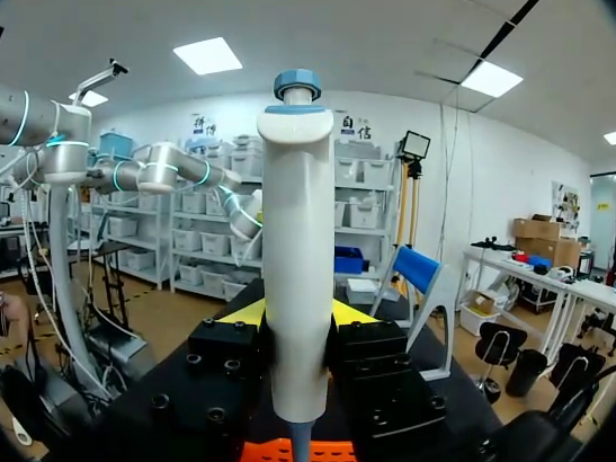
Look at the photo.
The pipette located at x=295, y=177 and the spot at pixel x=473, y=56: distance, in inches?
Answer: 101.0
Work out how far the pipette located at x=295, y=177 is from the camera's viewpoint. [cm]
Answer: 7.2
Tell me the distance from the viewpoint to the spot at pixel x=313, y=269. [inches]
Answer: 3.0
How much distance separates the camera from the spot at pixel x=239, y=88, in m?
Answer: 2.622
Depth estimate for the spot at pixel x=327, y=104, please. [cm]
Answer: 262.4
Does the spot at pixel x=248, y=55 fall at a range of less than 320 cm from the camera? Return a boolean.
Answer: true
